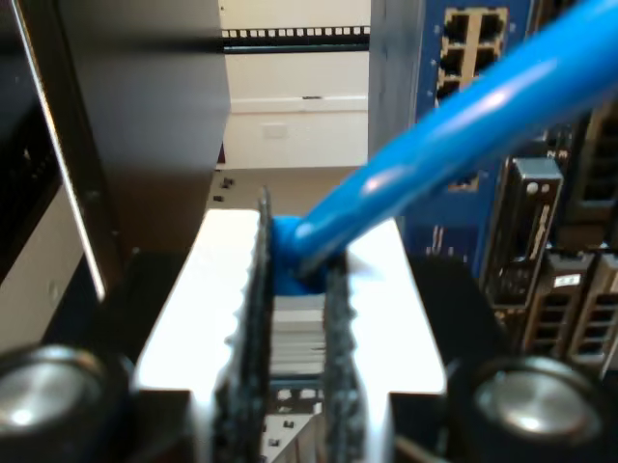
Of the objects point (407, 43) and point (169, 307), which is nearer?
point (169, 307)

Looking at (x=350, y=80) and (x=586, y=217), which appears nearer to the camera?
(x=586, y=217)

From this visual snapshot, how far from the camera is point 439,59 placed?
0.262 metres

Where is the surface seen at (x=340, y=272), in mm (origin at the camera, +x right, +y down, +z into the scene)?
(4, 7, 90)

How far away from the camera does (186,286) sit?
85 millimetres

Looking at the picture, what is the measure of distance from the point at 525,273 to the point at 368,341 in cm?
24.7

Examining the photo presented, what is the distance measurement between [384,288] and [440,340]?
0.041 feet

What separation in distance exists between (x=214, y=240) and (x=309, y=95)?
3361 millimetres

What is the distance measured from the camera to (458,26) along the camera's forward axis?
0.828 feet

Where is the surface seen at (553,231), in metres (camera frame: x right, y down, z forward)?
(0.119, 0.001, 0.296)

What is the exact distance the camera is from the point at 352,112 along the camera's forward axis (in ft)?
11.135

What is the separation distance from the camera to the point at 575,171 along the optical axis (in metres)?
0.277

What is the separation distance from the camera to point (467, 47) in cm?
25.7

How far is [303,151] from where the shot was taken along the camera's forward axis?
352.4 centimetres

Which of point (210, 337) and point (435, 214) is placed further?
point (435, 214)

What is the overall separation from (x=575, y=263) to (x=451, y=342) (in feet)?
0.846

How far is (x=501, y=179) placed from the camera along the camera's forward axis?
28.9 centimetres

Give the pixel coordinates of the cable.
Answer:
[454,136]
